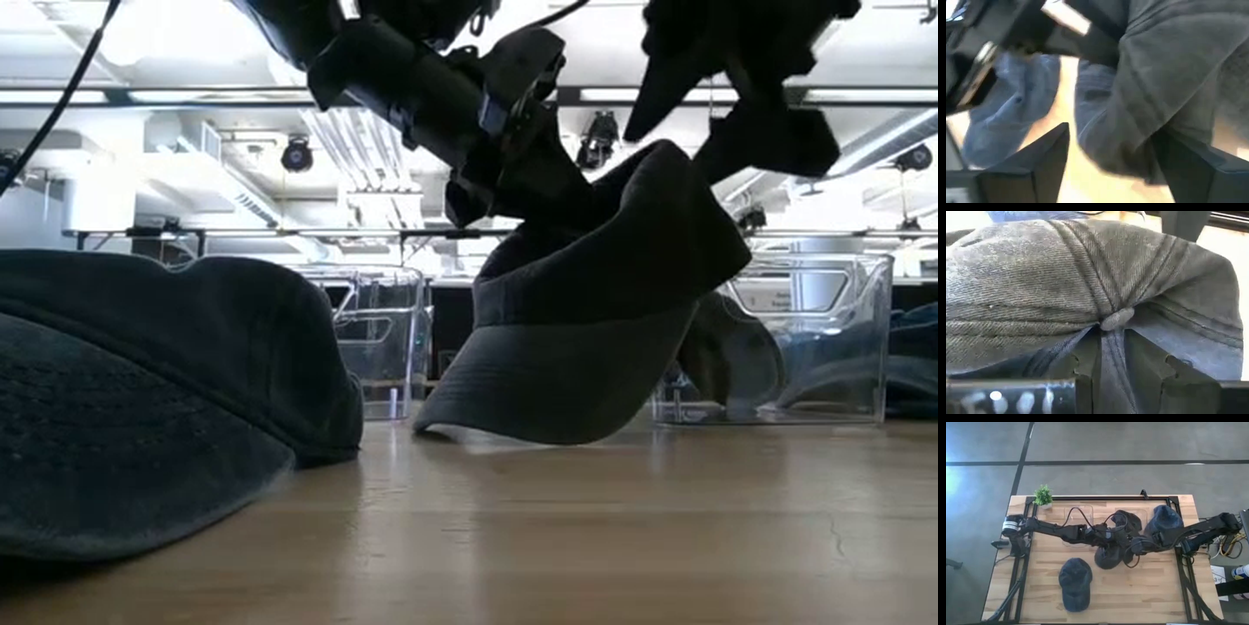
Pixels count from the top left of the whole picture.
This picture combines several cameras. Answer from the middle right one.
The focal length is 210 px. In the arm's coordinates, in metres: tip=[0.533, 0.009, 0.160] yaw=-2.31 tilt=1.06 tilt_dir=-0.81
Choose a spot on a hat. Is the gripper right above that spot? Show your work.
Hat: at (1081, 285)
Where the gripper would land: (1115, 336)
Error right in the picture: about -0.020 m
Error up in the picture: about 0.007 m
Picture right, in the arm's axes = (cos(yaw), sin(yaw)) = (cos(-2.31), sin(-2.31)) = (-0.674, -0.739)
Picture up, in the arm's axes = (-sin(yaw), cos(yaw)) = (0.739, -0.674)
Move = error right * picture right + error up * picture up = -0.020 * (-0.674, -0.739) + 0.007 * (0.739, -0.674) = (0.019, 0.010) m
New position = tip + move = (0.533, 0.009) + (0.019, 0.010) = (0.552, 0.019) m
Length of the move = sqrt(0.019^2 + 0.010^2) = 0.021 m
Lined up (within 0.02 m)? 0.021 >= 0.02, so no
